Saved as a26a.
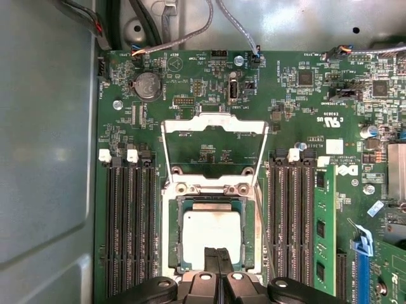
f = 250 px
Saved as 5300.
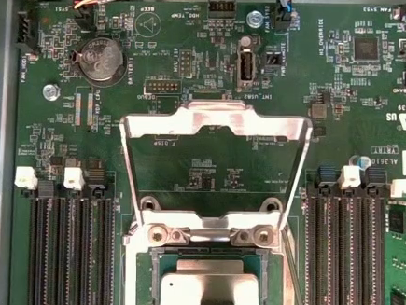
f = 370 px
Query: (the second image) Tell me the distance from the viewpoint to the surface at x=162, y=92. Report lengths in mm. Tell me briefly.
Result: Estimated at 172 mm.
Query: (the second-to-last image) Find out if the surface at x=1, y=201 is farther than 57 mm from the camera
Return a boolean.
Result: true
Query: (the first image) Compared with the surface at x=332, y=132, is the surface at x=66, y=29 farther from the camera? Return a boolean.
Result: false
